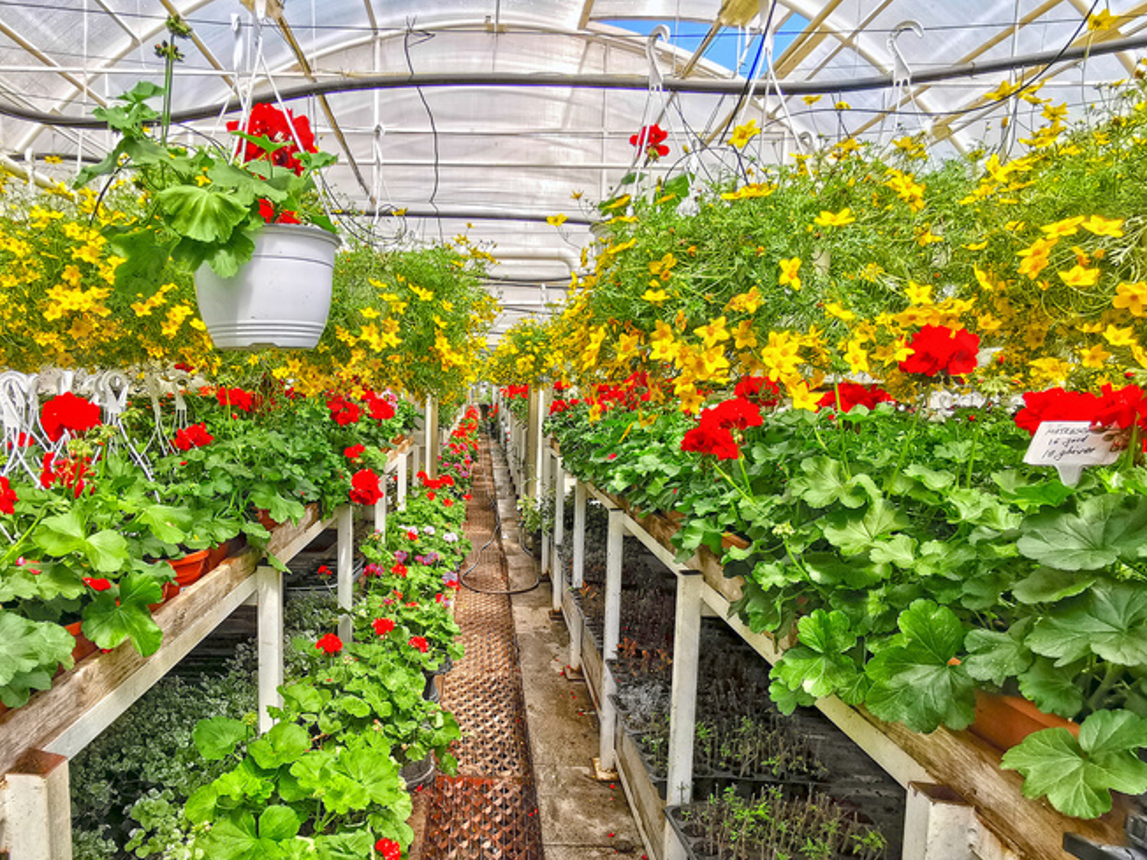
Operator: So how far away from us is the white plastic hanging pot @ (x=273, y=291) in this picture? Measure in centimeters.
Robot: It's about 120.9 cm away.
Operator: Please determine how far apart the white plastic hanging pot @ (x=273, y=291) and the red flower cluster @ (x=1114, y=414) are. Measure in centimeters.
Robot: Straight line: 102.9 cm.
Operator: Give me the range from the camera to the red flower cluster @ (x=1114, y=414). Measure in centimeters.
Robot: The depth is 89.6 cm.
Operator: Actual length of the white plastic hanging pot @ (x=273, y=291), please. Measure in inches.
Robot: It measures roughly 8.9 in.
